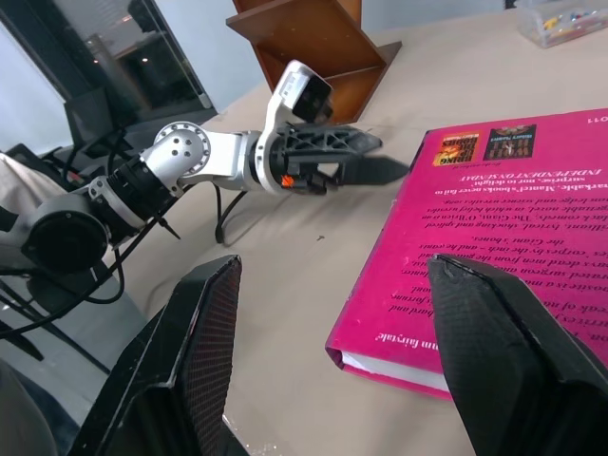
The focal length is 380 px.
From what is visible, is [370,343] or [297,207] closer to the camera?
[370,343]

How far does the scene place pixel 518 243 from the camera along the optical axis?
0.676 ft

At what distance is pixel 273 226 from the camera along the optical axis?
16.91 inches

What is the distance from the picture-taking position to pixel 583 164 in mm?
228

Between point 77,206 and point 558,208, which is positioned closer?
point 558,208

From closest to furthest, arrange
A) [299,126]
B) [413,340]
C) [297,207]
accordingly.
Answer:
[413,340], [299,126], [297,207]

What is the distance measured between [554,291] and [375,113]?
40.8cm

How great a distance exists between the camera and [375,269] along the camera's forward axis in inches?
9.42

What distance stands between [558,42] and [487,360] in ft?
1.800

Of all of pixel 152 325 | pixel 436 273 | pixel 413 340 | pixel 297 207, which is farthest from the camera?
pixel 297 207

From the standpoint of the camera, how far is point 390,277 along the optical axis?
22.9cm

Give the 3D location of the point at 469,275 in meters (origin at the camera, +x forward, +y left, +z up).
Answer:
(0.079, -0.036, -0.010)

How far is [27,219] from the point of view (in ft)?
1.086

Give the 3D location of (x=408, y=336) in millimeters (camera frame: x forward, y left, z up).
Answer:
(193, -56, -57)

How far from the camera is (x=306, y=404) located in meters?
0.256

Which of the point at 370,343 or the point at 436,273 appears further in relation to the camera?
the point at 370,343

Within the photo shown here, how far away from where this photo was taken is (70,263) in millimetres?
337

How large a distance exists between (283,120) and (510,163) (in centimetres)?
18.6

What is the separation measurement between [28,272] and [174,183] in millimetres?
154

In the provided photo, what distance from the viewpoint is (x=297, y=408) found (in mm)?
255

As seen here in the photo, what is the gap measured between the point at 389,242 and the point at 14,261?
325 millimetres

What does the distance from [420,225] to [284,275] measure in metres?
0.154

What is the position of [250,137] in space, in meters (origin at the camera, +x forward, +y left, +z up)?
(0.358, 0.048, 0.086)
